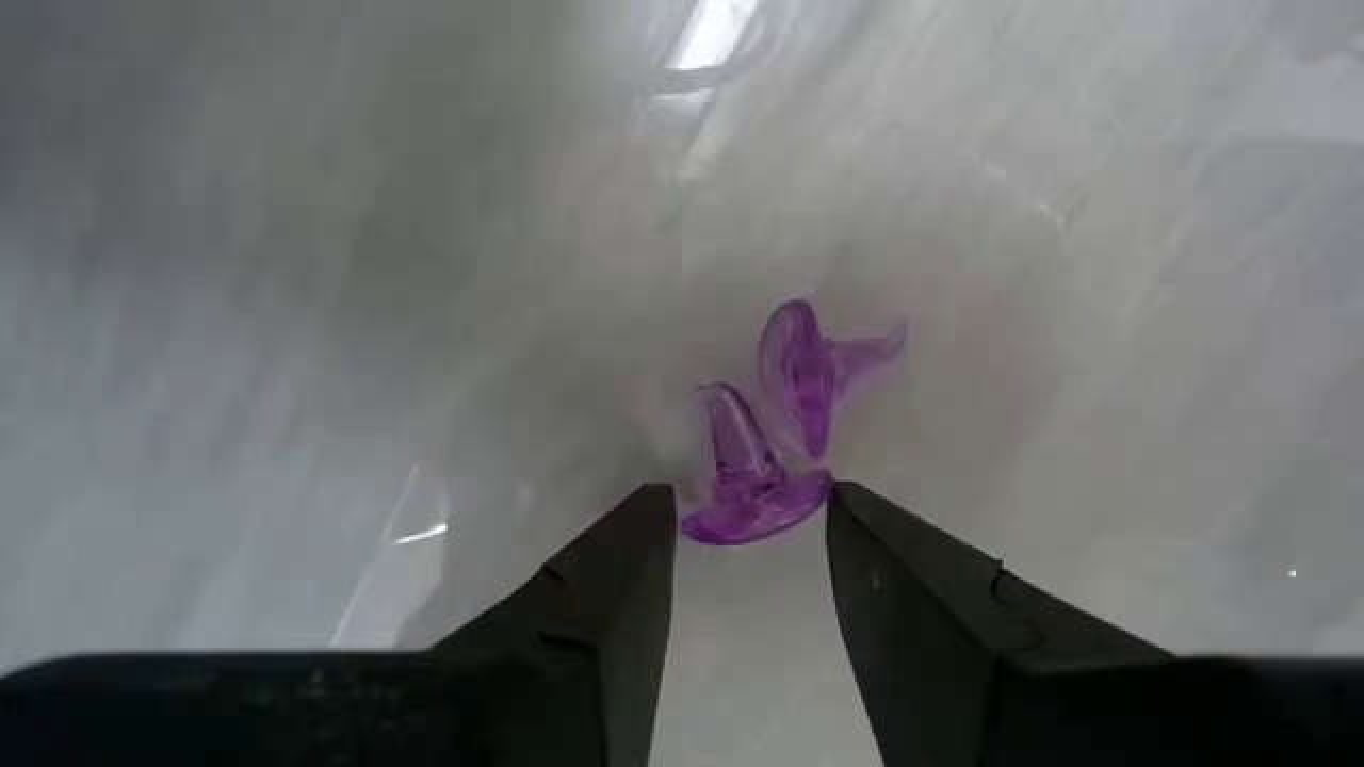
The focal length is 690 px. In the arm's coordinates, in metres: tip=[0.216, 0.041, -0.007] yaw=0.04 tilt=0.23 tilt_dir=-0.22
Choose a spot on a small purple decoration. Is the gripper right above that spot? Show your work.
Small purple decoration: at (764, 499)
Spot straight below the gripper: (743, 496)
Error right in the picture ≈ 0.003 m
Error up in the picture ≈ -0.001 m
Picture right, in the arm's axes = (cos(yaw), sin(yaw)) = (cos(0.04), sin(0.04)) = (0.999, 0.040)
Picture up, in the arm's axes = (-sin(yaw), cos(yaw)) = (-0.040, 0.999)
Move = error right * picture right + error up * picture up = 0.003 * (0.999, 0.040) + (-0.001) * (-0.040, 0.999) = (0.003, -0.001) m
Target = tip + move = (0.216, 0.041) + (0.003, -0.001) = (0.219, 0.040) m
Length of the move = sqrt(0.003^2 + (-0.001)^2) = 0.003 m
Lined up (within 0.02 m)? 0.003 < 0.02, so yes
